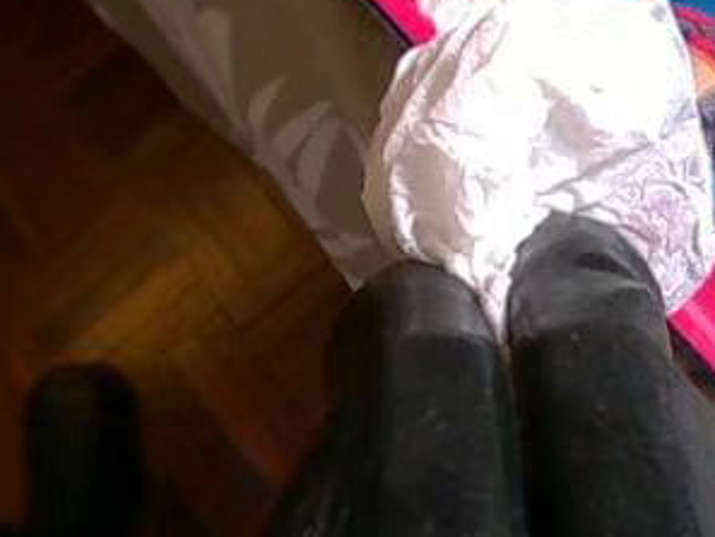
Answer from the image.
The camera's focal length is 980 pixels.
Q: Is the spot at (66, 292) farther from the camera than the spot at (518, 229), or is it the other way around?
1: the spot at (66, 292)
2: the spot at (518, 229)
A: 1
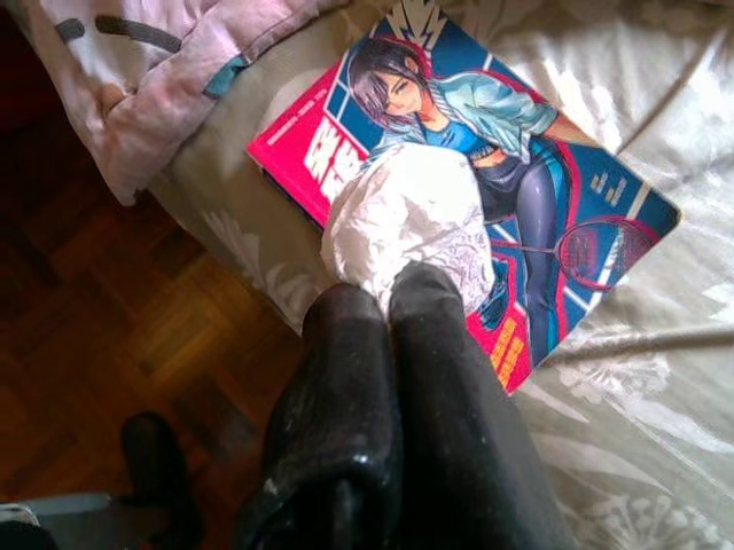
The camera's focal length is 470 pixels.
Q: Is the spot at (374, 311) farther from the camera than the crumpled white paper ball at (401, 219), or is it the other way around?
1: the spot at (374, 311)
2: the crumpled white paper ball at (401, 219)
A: 2
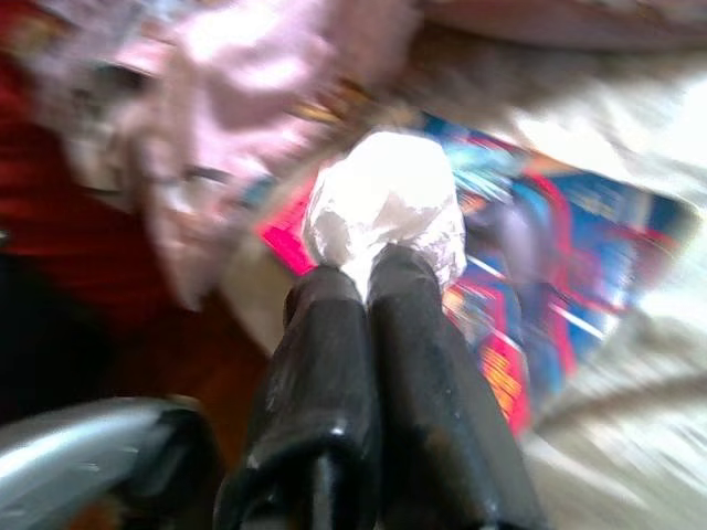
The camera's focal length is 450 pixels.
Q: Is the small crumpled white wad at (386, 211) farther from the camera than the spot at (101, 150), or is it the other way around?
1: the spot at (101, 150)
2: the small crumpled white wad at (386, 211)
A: 1
